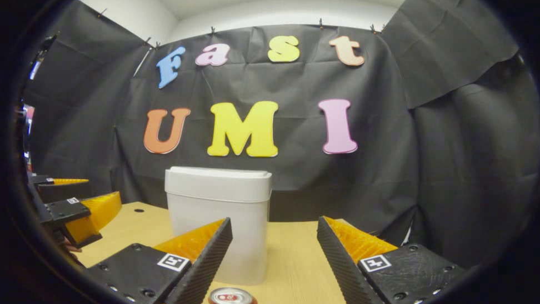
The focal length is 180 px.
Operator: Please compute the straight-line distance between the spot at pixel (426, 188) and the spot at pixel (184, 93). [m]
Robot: 1.452
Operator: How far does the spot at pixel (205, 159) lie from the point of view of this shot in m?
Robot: 0.851
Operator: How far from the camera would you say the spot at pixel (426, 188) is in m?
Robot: 0.589
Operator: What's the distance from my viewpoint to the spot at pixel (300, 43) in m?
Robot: 0.887
